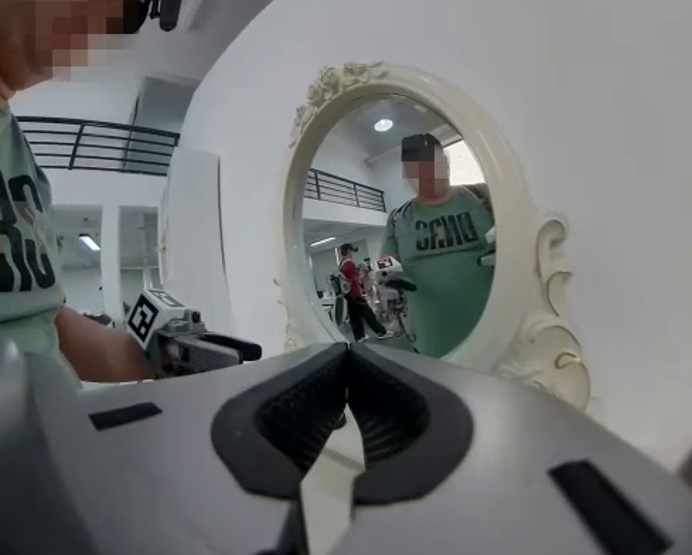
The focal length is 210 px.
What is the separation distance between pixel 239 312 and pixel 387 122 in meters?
0.936

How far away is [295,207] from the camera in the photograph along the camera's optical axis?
53.9 centimetres

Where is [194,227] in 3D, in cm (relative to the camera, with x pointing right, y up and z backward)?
(-75.3, 22.7, -91.1)

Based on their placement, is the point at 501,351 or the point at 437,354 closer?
the point at 501,351

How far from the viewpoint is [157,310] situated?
0.751 ft

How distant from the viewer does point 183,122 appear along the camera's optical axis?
2.463 meters

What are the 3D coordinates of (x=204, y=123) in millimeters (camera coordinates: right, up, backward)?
(-1233, 1271, -1342)

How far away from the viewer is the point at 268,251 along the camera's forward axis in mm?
660

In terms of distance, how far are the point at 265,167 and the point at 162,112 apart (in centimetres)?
427.6

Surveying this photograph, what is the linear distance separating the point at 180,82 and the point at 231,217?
180.65 inches

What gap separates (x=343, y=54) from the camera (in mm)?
346

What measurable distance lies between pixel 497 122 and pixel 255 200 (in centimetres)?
73.1

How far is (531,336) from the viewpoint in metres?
0.232

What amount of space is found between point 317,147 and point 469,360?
0.553 m

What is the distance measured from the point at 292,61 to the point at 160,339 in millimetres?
823

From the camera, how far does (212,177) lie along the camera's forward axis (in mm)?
982

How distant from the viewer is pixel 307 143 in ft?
1.521

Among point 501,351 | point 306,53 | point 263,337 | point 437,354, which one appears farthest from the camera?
point 263,337

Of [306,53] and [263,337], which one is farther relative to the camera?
[263,337]

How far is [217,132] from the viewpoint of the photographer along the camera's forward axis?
1046 millimetres

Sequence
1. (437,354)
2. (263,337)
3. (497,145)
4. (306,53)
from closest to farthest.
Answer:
(497,145) < (437,354) < (306,53) < (263,337)

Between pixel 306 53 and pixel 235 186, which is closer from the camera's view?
pixel 306 53

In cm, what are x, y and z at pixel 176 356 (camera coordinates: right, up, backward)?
(-21.8, -10.9, -23.4)
